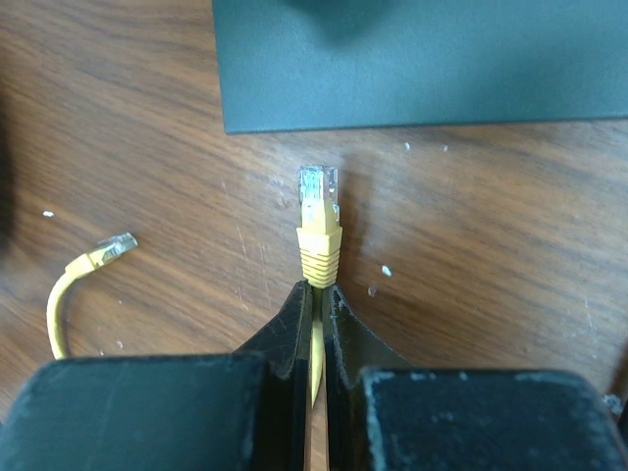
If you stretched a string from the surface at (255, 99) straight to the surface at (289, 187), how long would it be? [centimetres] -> The actual distance between the surface at (255, 99) and the surface at (289, 187) is close to 4 centimetres.
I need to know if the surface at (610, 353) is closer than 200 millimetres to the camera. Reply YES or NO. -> YES.
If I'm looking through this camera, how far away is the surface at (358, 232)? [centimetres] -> Relative to the camera, the surface at (358, 232) sits at a depth of 14 centimetres.
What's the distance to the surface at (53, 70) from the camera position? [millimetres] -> The surface at (53, 70) lies at roughly 187 millimetres from the camera.
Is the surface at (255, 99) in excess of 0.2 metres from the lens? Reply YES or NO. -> NO.
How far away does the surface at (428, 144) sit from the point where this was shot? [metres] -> The distance between the lens and the surface at (428, 144) is 0.12 metres.
